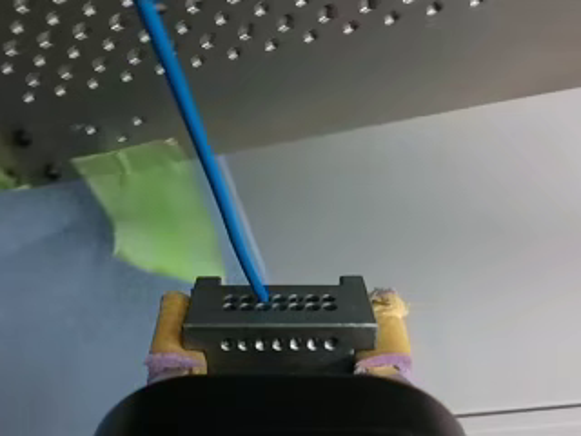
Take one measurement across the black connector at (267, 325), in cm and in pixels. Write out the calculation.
Real size ≈ 4.1 cm
Opposite edges: (182, 325), (376, 325)
Size in the image = 376 − 182 = 194 px
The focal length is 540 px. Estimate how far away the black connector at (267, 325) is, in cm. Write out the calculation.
Distance from the camera = focal length × real size ÷ size in the image = 540 × 4.1 ÷ 194 = 11.4 cm
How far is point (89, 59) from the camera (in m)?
0.288
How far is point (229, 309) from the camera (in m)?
0.121
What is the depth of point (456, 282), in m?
0.483
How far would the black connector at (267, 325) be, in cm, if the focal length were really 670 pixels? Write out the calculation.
Distance from the camera = focal length × real size ÷ size in the image = 670 × 4.1 ÷ 194 = 14.2 cm
